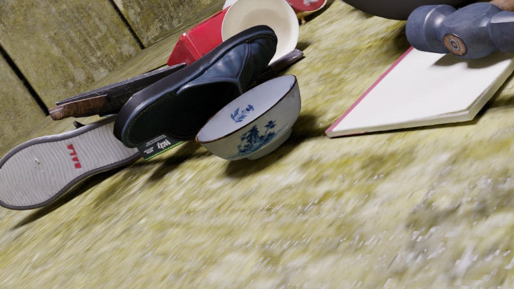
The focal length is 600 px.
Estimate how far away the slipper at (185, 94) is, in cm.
76.4
